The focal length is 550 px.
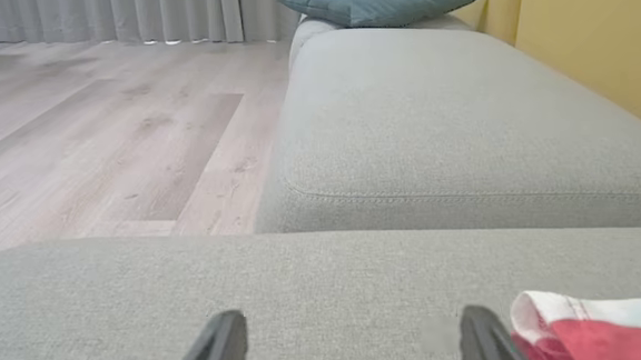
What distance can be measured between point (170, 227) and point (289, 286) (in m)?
0.978

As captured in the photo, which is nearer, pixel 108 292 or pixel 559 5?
pixel 108 292

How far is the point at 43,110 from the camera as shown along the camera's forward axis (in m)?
2.220

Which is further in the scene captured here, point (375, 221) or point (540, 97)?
point (540, 97)

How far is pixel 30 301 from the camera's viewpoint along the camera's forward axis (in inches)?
13.81

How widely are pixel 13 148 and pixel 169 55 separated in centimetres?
161.6

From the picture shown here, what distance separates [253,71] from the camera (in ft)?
9.351

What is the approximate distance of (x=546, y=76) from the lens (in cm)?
101.7

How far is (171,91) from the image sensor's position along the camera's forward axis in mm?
2493

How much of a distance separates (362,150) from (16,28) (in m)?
3.787

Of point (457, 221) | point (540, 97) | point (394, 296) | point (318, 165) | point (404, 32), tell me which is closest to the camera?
point (394, 296)

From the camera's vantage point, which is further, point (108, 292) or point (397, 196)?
point (397, 196)

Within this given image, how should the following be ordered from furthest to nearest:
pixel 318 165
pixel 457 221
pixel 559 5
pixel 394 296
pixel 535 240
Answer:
pixel 559 5, pixel 318 165, pixel 457 221, pixel 535 240, pixel 394 296

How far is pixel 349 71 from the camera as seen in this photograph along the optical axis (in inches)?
39.99

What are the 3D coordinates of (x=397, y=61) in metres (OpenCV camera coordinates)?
(0.150, -0.223, 1.091)

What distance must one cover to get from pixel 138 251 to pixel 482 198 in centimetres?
36.0

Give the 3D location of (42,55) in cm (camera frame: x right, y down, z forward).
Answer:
(-159.3, -70.5, 336.2)

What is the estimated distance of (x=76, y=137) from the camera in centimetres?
189.9

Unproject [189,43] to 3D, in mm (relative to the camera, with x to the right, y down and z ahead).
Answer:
(-820, -843, 3687)

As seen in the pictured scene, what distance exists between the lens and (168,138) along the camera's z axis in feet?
6.199

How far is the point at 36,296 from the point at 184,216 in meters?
0.976

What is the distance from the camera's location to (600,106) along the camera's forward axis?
83.2cm

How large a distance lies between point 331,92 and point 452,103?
0.212 metres
